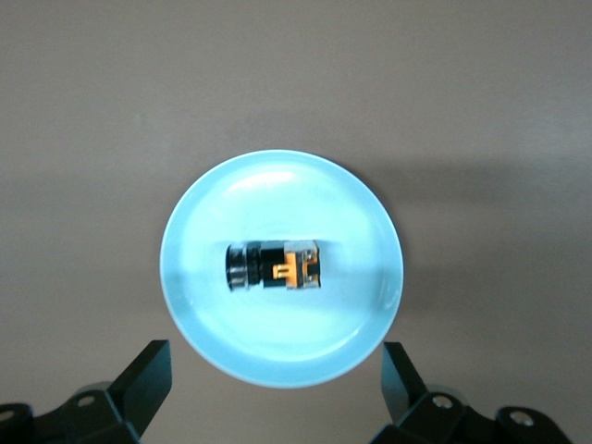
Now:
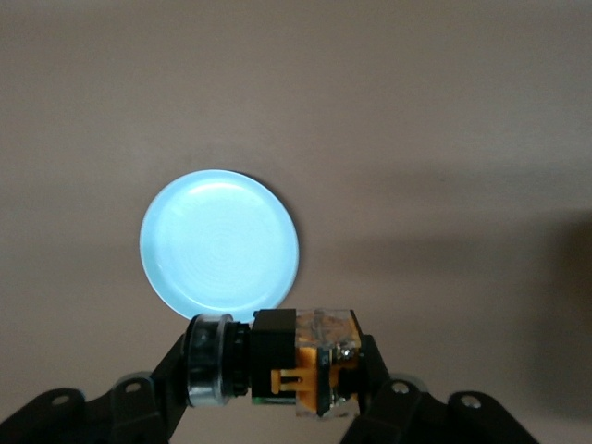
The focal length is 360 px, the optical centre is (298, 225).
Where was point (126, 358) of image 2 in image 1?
hidden
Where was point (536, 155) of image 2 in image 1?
out of view
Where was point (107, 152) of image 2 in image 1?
[114, 123]
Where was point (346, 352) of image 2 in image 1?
moved
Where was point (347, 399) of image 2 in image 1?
moved
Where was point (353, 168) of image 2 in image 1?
[489, 153]
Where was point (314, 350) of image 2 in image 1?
moved
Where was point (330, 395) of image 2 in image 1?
moved
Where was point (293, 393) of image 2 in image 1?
moved
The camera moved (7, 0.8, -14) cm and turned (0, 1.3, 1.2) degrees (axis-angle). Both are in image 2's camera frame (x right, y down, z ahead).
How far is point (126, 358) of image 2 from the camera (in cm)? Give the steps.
Match in image 1: hidden, so can't triangulate
Depth ≈ 46.3 cm
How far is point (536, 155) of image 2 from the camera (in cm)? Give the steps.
Match in image 1: out of view, so can't triangulate
Depth ≈ 38.6 cm
